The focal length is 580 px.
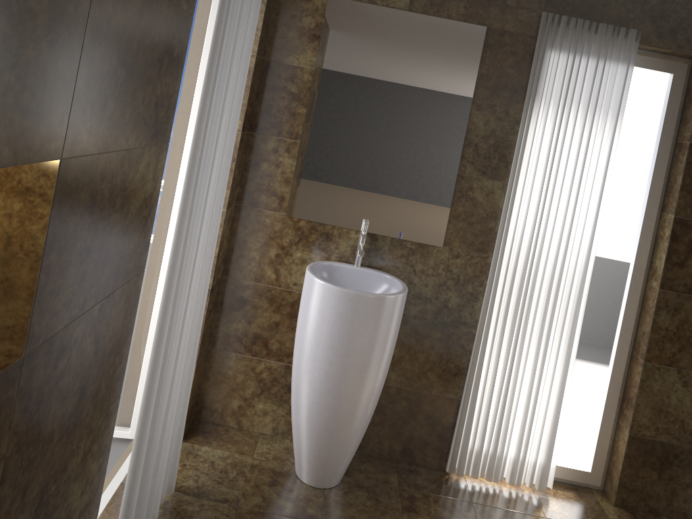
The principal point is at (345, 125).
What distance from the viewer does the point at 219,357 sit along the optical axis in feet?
9.31

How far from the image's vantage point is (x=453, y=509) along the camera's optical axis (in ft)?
8.37

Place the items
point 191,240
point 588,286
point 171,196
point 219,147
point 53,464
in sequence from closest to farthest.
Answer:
1. point 53,464
2. point 191,240
3. point 219,147
4. point 171,196
5. point 588,286

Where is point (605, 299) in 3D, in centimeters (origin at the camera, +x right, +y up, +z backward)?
(238, -160, -536)

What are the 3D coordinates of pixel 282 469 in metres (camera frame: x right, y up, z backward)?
(-0.28, -1.53, -2.59)

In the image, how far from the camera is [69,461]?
1.34 metres

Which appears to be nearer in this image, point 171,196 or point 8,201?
point 8,201

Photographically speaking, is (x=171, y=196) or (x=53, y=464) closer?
(x=53, y=464)

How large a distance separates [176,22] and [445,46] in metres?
1.59

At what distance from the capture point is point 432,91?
2787 millimetres

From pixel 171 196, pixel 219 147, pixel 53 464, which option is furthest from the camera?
pixel 171 196

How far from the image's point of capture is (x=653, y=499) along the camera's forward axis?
2806mm

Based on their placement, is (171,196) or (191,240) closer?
(191,240)

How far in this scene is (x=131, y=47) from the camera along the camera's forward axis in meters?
1.23

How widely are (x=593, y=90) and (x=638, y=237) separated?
782mm

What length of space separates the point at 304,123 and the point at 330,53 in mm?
355

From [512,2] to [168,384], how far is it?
217 cm

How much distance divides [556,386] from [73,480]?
218 centimetres

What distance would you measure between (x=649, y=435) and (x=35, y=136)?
3.07 metres

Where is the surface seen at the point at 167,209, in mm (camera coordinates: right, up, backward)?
(-793, -375, -2590)

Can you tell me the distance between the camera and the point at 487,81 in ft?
9.16

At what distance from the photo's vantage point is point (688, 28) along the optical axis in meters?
2.77

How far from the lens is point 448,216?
2.79 metres
